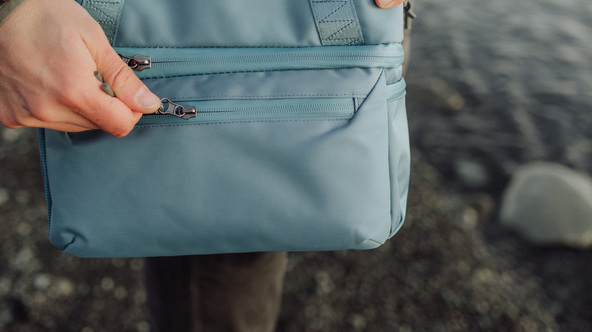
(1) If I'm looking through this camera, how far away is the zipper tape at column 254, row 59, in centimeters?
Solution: 46.8 centimeters
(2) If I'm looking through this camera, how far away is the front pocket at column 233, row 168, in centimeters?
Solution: 45.4 centimeters
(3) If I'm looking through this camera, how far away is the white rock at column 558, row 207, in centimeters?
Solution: 106.6 centimeters
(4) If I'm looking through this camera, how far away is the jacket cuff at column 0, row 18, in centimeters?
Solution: 38.7 centimeters
